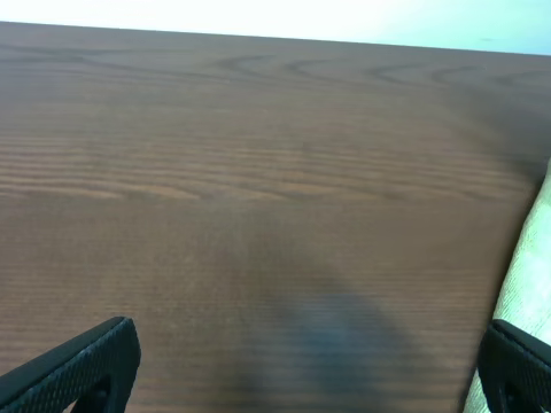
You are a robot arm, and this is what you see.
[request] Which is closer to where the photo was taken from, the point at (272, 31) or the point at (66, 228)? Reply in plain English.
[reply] The point at (66, 228) is closer.
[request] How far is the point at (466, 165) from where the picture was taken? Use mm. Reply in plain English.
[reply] Roughly 371 millimetres.
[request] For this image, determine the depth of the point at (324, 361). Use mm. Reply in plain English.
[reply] Approximately 226 millimetres.
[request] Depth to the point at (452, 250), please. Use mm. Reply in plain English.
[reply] Looks like 291 millimetres.
